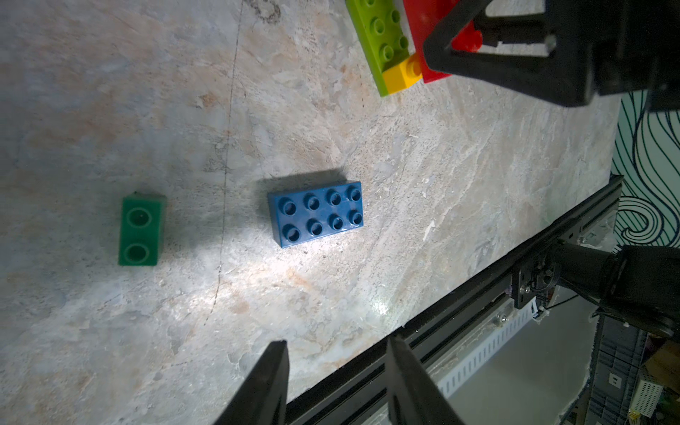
Q1. Trimming the image from the top edge downward, which of the blue brick seen at (310, 214) or the yellow brick seen at (402, 75) stays visible longer?
A1. the blue brick

Q2. If the robot collected items in top-down order as shown in the photo, which of the lime green brick seen at (376, 18) or the blue brick seen at (310, 214) would be collected later?
A2. the blue brick

